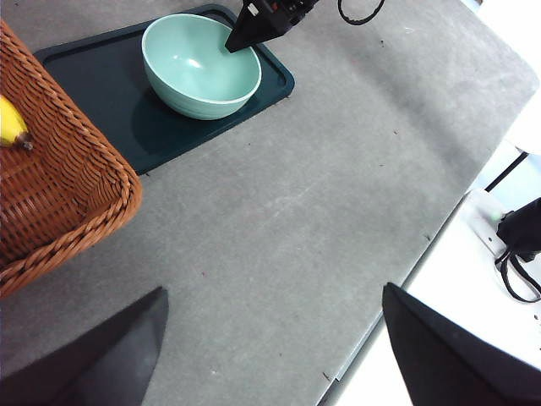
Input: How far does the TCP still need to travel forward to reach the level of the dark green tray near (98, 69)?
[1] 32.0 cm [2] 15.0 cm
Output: 1
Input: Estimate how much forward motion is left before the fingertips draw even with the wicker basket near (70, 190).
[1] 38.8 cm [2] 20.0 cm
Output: 2
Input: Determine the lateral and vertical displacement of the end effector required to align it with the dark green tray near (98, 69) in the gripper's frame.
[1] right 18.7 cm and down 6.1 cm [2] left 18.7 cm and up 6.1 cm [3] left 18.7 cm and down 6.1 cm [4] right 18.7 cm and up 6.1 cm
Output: 2
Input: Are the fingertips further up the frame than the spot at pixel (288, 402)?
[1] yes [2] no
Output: 1
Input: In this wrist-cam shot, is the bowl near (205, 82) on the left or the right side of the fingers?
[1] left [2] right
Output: 1
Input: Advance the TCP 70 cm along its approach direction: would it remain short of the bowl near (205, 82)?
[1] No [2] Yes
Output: 1
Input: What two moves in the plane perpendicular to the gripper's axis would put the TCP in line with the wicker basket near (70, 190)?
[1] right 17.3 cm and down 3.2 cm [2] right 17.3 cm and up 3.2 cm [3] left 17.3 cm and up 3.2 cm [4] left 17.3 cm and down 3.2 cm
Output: 4
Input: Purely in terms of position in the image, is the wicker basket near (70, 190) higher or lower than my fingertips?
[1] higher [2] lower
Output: 1
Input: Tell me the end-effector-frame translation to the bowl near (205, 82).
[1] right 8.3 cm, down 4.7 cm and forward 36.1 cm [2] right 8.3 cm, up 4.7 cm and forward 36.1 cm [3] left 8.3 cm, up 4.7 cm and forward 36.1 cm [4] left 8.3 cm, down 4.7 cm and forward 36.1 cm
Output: 3
